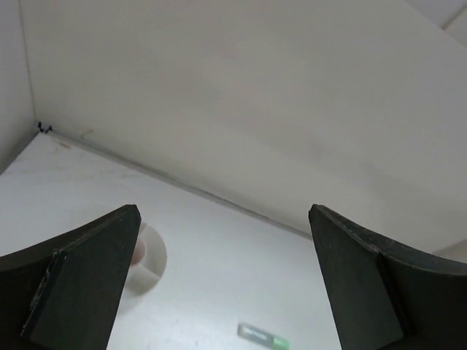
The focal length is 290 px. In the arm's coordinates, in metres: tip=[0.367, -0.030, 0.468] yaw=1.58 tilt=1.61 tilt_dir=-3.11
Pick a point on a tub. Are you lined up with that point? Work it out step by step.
Tub: at (151, 257)
Going straight down, the gripper lands: below the image
Gap right in the image: about 0.033 m
Gap up in the image: about 0.153 m
Image right, in the arm's axes = (cos(yaw), sin(yaw)) = (cos(1.58), sin(1.58)) = (-0.009, 1.000)
Image up, in the arm's axes = (-sin(yaw), cos(yaw)) = (-1.000, -0.009)
Move = gap right * image right + gap up * image up = 0.033 * (-0.009, 1.000) + 0.153 * (-1.000, -0.009) = (-0.153, 0.032) m
Target = tip + move = (0.367, -0.030) + (-0.153, 0.032) = (0.214, 0.002) m
Distance to move = sqrt((-0.153)^2 + 0.032^2) = 0.156 m
Lined up (within 0.02 m)? 0.156 >= 0.02, so no
